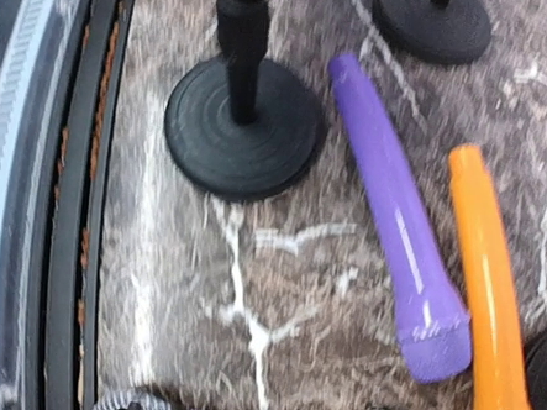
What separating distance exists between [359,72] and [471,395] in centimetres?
24.4

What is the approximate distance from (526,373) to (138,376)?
267 millimetres

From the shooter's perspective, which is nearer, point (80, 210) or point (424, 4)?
point (80, 210)

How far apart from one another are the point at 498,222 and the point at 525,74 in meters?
0.166

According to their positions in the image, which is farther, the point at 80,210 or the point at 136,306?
the point at 80,210

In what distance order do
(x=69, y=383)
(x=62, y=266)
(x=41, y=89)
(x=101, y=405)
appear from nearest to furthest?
(x=101, y=405)
(x=69, y=383)
(x=62, y=266)
(x=41, y=89)

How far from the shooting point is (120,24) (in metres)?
0.340

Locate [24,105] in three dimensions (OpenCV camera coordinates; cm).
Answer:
(-21.3, -8.7, 31.3)

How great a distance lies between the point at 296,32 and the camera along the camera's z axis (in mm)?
334

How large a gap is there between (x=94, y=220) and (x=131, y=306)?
70mm

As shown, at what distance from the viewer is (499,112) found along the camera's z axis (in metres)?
0.316

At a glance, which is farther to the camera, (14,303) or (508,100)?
(508,100)

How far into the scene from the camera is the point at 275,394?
10.07 inches

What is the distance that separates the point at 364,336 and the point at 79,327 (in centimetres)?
19.9

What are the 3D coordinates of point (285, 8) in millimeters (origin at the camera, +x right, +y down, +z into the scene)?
(12, -171, 343)

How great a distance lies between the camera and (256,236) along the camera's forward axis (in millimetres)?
286

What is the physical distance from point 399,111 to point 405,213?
0.096m

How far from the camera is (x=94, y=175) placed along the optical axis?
301mm

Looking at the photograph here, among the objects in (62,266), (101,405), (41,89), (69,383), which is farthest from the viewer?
(41,89)

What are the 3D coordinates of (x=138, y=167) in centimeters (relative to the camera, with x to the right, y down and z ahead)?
(-9.9, -2.8, 30.0)

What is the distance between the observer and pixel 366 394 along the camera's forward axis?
10.07 inches

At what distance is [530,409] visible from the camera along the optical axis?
0.216m

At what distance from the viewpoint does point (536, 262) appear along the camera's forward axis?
0.280m
